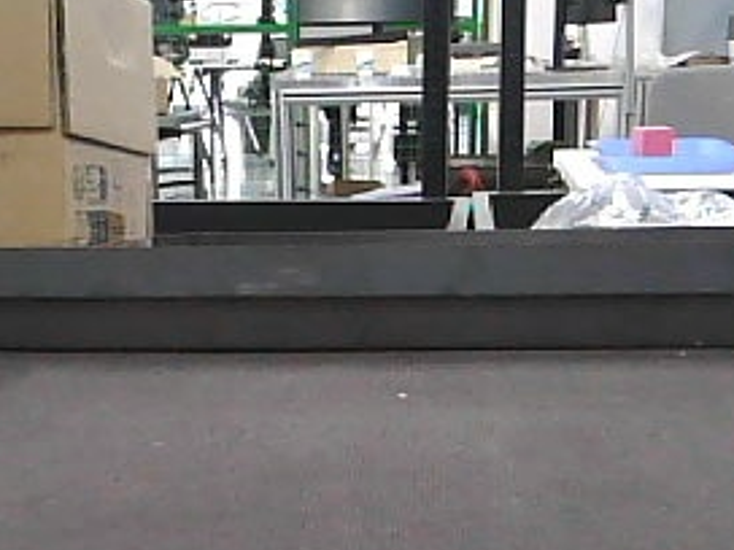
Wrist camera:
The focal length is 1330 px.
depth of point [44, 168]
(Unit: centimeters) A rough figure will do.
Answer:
96cm from the camera.
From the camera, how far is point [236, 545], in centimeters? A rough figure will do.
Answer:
About 61cm from the camera.
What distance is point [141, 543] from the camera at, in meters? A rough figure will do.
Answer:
Maybe 0.61m.
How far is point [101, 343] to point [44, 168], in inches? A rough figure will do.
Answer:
Around 5in.
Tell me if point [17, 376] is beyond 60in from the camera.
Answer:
No.
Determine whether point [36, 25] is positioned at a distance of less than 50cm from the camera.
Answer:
No.
